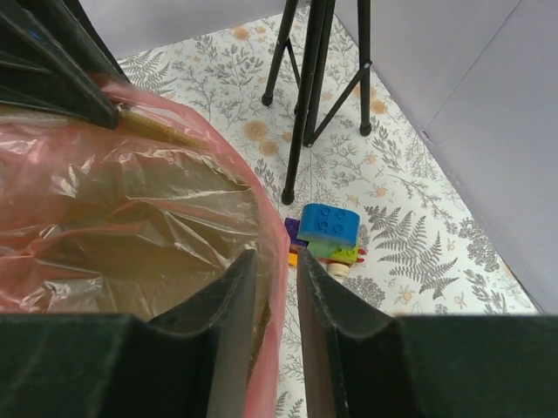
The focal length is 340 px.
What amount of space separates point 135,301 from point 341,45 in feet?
2.02

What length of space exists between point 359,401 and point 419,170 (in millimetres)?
526

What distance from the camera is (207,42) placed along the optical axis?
24.99 inches

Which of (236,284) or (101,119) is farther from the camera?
(101,119)

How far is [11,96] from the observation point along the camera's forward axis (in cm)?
17.6

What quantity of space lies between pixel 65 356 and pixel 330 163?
51.8 cm

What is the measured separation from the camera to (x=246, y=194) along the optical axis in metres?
0.17

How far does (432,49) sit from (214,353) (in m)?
0.54

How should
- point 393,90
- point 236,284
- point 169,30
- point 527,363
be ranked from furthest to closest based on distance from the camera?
point 169,30
point 393,90
point 236,284
point 527,363

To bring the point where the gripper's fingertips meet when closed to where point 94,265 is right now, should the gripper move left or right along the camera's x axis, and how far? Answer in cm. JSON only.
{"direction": "left", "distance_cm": 9.3}

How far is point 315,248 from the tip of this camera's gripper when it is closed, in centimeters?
26.4

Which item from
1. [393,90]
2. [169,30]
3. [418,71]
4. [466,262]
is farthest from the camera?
[169,30]

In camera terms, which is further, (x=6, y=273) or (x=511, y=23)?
(x=511, y=23)

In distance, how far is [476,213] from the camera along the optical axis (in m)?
0.50

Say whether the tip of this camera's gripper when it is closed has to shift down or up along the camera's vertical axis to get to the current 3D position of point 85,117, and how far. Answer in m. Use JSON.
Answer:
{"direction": "up", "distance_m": 0.070}

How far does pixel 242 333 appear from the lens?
10.6cm

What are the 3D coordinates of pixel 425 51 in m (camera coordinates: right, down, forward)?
(0.211, -0.232, 0.489)

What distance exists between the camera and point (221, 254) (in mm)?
161

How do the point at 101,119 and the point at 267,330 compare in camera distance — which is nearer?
the point at 267,330

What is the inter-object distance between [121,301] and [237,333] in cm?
9.8

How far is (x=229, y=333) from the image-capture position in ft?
0.27

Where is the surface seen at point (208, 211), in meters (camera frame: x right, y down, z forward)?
(-0.034, -0.001, 0.167)

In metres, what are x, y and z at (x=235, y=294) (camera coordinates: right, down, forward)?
(-0.012, 0.023, 0.095)

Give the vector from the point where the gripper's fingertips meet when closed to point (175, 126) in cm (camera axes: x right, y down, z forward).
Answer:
(-5.3, -6.4, 3.0)

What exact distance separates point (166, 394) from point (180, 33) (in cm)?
72.4

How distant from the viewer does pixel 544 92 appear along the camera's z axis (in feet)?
1.18

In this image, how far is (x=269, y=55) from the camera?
0.62m
